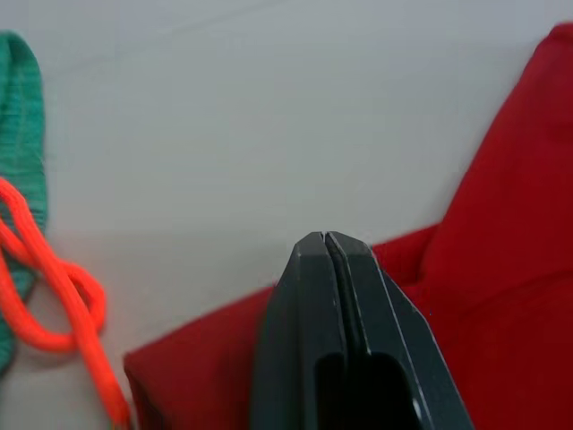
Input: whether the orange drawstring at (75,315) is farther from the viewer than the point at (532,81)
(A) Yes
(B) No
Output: (B) No
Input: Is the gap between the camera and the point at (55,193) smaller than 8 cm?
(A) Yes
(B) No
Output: (B) No
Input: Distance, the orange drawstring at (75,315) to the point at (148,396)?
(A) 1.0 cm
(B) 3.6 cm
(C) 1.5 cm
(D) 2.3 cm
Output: (B) 3.6 cm
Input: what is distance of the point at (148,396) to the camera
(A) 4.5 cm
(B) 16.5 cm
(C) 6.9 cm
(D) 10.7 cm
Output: (C) 6.9 cm
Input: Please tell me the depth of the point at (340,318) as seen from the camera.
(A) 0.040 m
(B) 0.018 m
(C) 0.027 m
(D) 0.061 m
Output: (D) 0.061 m
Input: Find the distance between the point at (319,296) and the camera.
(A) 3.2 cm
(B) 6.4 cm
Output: (B) 6.4 cm
